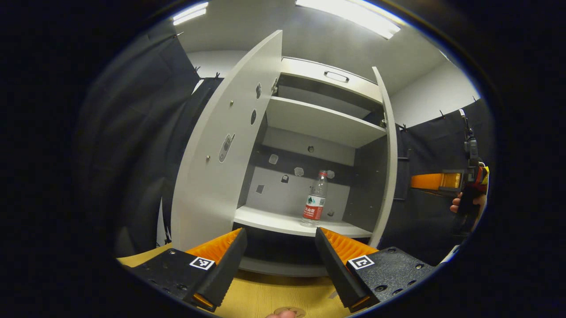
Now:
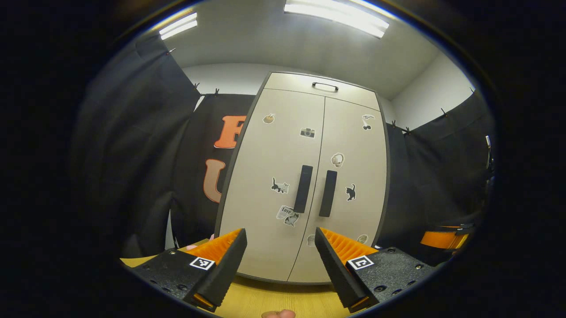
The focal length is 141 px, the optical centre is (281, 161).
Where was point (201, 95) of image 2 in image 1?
[201, 79]
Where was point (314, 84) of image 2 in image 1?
[326, 72]
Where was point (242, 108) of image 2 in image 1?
hidden
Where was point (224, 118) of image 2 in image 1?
hidden
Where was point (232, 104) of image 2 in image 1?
hidden
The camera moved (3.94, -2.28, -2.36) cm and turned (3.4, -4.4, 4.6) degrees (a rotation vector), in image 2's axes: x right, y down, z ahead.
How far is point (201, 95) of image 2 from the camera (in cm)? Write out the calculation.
In image 1: (201, 79)
Lens distortion: too large to triangulate
Estimated depth: about 104.0 cm
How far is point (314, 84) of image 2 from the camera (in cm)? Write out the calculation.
In image 1: (326, 72)
Lens distortion: too large to triangulate
Estimated depth: about 49.6 cm
